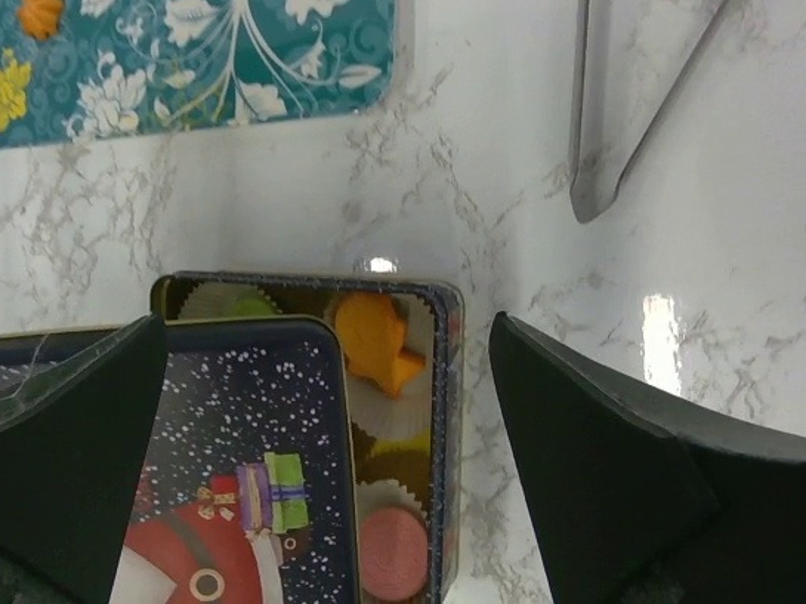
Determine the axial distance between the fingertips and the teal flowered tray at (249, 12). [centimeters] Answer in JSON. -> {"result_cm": 26.6}
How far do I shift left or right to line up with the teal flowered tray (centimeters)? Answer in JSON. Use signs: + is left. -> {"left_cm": 4.9}
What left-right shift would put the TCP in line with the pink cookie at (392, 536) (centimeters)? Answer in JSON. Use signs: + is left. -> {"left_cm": -3.3}
